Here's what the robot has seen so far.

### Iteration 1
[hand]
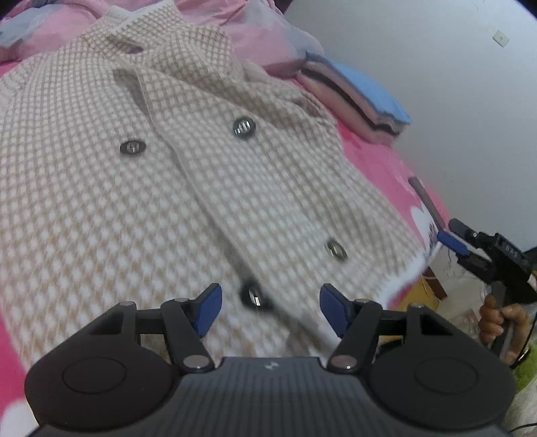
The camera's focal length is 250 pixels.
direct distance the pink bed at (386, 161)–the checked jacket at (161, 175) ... 530 mm
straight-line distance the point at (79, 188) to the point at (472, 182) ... 1490 mm
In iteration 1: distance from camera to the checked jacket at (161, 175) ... 209 mm

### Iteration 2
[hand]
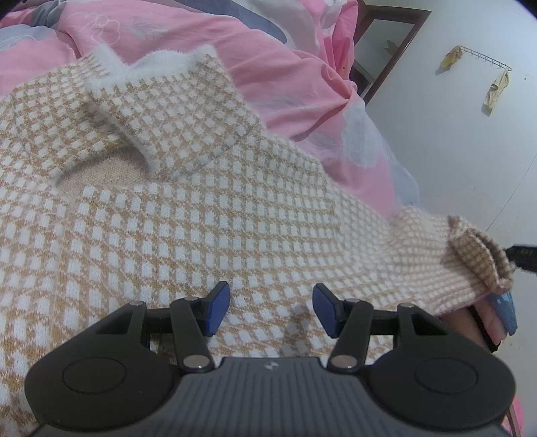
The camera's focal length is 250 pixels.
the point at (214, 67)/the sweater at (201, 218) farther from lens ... The point at (214, 67)

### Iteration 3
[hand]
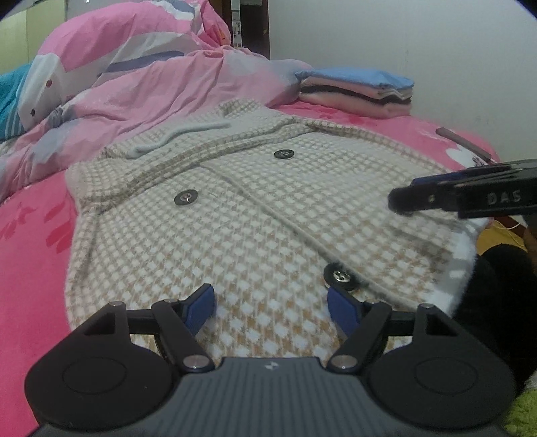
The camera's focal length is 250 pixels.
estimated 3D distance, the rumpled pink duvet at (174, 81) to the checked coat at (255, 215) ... 521 mm
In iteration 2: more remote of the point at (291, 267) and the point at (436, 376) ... The point at (291, 267)
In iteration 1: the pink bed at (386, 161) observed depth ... 552 mm
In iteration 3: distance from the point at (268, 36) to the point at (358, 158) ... 2130 mm
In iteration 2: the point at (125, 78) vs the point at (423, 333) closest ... The point at (423, 333)
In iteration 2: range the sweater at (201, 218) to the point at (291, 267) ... 75 mm
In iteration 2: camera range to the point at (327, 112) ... 277 mm
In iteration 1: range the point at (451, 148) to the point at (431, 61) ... 523 mm
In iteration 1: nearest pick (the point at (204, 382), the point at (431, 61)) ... The point at (204, 382)
